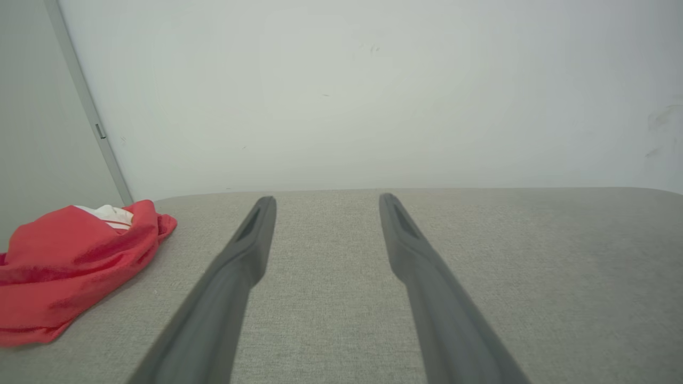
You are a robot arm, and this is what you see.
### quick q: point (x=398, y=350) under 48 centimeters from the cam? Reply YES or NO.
YES

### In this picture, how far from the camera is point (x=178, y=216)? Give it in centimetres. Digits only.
42.9

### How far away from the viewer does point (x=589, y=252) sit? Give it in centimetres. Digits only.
30.9

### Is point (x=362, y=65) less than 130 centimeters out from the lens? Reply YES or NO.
YES

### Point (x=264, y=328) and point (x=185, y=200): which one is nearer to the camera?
point (x=264, y=328)

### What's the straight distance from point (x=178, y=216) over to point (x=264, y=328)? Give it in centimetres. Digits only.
29.1

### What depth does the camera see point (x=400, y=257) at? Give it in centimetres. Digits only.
8.0

